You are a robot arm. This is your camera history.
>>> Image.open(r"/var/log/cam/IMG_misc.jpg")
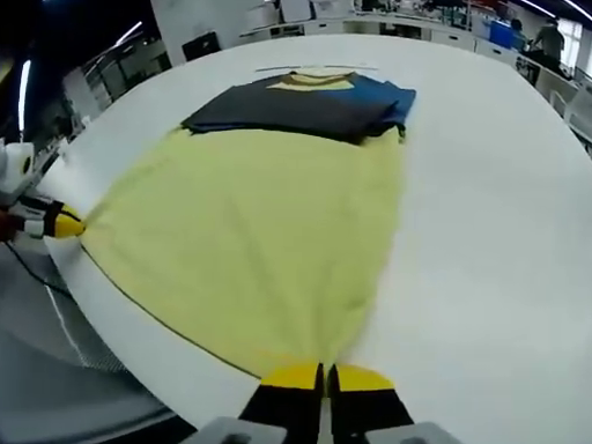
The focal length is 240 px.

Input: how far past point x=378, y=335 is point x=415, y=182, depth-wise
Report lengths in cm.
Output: 6.7
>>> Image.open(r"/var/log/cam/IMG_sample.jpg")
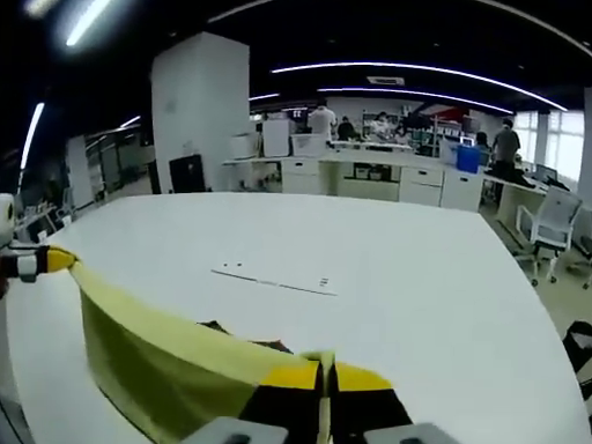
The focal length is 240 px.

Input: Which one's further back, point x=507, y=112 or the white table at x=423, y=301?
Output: point x=507, y=112
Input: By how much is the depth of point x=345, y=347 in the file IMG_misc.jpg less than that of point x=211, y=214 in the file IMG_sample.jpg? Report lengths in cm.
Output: 79.8
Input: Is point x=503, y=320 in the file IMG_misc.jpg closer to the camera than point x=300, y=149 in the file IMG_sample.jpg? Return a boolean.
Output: true
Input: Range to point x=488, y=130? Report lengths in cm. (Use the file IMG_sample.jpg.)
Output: 436.7
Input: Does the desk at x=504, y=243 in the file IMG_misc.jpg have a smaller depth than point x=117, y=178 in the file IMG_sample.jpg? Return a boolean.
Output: true
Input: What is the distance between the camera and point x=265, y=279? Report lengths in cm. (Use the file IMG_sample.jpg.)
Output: 48.2
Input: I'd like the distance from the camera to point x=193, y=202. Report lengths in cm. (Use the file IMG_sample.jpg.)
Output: 111.0
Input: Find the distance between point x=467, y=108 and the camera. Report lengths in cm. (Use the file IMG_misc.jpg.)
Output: 26.4
